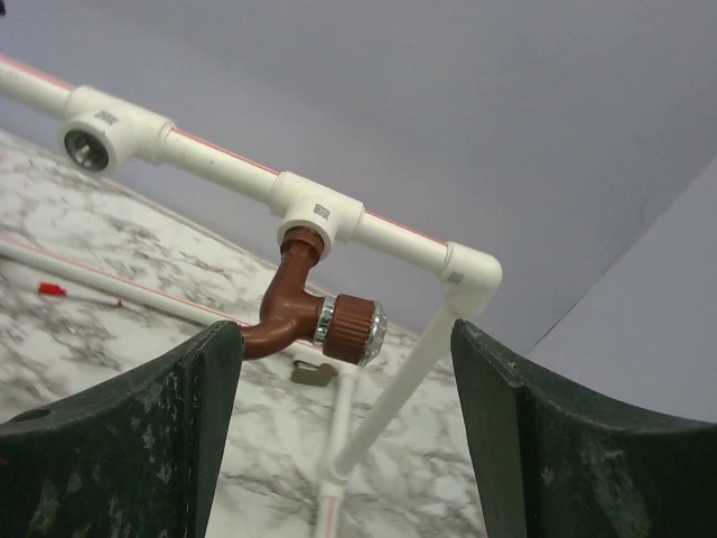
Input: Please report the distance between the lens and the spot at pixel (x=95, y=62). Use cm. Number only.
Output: 71.9
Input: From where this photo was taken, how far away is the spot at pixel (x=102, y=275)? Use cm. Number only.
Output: 64.3
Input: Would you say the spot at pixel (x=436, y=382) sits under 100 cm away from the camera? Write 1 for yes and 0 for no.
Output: 1
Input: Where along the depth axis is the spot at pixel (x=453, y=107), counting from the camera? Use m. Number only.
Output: 0.628
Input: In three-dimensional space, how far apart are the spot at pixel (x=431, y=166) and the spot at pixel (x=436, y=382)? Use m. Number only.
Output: 0.376
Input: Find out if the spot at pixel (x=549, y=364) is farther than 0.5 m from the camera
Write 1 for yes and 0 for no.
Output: 1
